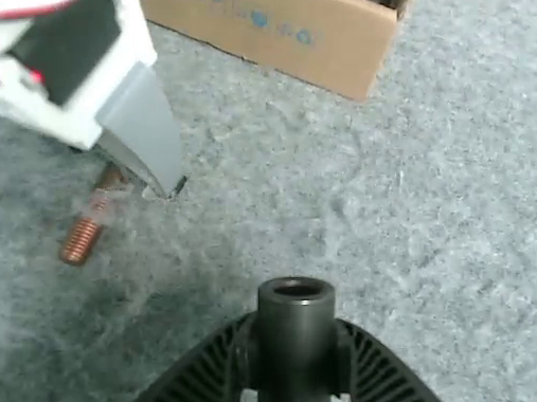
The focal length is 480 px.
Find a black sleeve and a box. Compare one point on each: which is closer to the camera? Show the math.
Black sleeve: pixel (294, 362), depth ~ 10.8 cm
Box: pixel (286, 33), depth ~ 22.4 cm
Depths: 10.8 < 22.4
Closer to the camera: black sleeve
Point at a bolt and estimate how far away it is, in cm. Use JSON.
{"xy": [87, 230], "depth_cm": 17.7}
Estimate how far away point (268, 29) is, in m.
0.224
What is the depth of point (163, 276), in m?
0.179
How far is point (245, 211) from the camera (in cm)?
20.0
